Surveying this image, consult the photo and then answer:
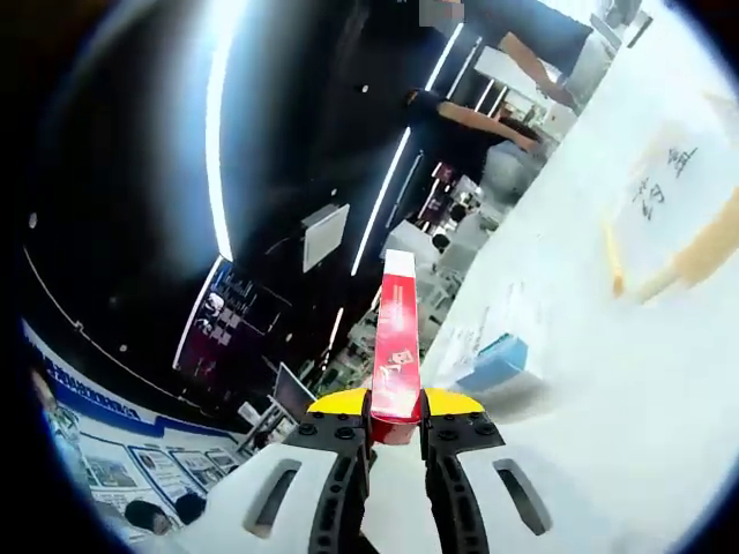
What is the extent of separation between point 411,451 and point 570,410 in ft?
0.682

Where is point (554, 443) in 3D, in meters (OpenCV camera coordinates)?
(0.085, 0.086, 0.084)

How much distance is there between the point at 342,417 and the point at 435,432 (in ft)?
0.116

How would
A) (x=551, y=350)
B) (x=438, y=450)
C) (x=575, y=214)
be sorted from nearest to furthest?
1. (x=438, y=450)
2. (x=551, y=350)
3. (x=575, y=214)

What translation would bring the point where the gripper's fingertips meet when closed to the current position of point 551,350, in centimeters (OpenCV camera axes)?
(10.5, -0.4, 1.9)

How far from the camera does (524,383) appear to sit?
0.492ft

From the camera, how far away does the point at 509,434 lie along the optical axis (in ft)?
0.409

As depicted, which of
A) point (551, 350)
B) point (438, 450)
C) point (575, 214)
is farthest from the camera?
point (575, 214)

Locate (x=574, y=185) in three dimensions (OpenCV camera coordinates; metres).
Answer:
(0.263, -0.137, 0.262)

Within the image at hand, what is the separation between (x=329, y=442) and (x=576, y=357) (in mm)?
144

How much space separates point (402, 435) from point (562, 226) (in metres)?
0.290

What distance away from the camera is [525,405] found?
13.2 centimetres

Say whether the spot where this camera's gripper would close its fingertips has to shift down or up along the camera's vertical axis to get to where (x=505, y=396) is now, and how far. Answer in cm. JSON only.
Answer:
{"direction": "down", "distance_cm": 3.6}

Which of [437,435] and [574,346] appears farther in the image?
[574,346]

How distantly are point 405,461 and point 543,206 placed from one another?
45.6cm

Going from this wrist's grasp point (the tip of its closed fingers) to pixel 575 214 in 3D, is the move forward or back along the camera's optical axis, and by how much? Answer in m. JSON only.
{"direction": "forward", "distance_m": 0.093}

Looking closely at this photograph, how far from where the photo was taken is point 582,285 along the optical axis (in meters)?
0.150

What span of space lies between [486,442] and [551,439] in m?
0.071

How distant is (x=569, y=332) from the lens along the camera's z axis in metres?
0.136

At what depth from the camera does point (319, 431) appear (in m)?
0.070

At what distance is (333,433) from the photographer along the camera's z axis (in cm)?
7.0

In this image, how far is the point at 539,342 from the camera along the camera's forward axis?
0.550 ft

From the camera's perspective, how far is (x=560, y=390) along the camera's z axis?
110mm

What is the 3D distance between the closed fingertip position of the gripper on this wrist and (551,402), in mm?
88

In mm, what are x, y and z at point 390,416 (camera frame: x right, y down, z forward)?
(-1, 57, 91)

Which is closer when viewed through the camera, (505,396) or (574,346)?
(574,346)
